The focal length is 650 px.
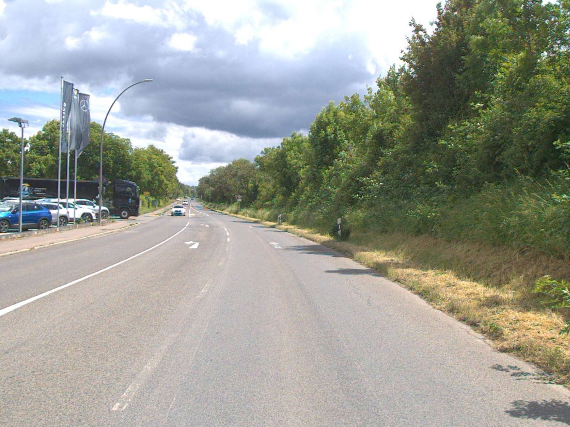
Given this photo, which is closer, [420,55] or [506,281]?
[506,281]

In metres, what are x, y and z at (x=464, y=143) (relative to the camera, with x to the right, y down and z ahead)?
(5.47, -2.04, 19.49)

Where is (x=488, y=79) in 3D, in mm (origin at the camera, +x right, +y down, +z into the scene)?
(6506, -4099, 20337)

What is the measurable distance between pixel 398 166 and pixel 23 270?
1612 centimetres

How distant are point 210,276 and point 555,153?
7623 millimetres

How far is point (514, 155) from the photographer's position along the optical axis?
1514cm

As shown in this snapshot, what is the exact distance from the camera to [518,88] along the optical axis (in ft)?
53.8

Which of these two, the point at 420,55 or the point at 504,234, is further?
the point at 420,55

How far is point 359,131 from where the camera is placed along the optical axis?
141ft

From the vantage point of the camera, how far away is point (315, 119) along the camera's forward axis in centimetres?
5265

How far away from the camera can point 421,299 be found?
10.6 m

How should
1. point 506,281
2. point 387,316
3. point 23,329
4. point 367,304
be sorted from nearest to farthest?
point 23,329 → point 387,316 → point 367,304 → point 506,281

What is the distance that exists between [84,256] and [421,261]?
10.1 meters

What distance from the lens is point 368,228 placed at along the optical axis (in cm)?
2693

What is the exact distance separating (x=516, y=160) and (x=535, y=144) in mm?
965

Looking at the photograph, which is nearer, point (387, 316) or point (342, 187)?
point (387, 316)

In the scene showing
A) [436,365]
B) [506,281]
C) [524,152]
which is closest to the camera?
[436,365]

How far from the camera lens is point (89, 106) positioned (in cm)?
4746

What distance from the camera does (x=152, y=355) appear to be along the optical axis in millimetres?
6572

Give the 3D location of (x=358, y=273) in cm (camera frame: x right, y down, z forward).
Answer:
(166, 129, 1455)

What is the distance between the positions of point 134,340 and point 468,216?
998 cm

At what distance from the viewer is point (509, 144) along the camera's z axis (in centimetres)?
1586

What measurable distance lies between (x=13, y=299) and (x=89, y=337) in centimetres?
386
